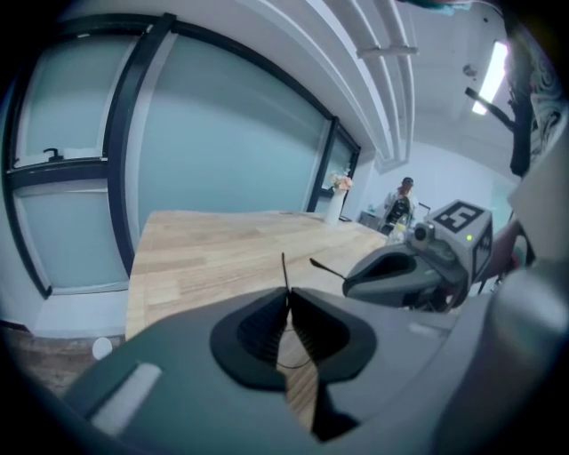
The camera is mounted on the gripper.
Weighing point <238, 270> against point <246, 311> for camera distance, the nearer is point <246, 311>.
Between point <218, 245> and point <238, 270>, the distance is 0.105 m.
Looking at point <252, 266> and point <240, 246>, the one further back is point <240, 246>.
Straight-line distance, point <400, 284> to point <240, 246>: 0.343 m.
From where the picture was taken, point <341, 165> is about 1.953 m away.
The z-distance from the camera to point <400, 284> is 0.097 m.
As the crow flies, point <341, 165> to point <246, 311> is 2.312 m.
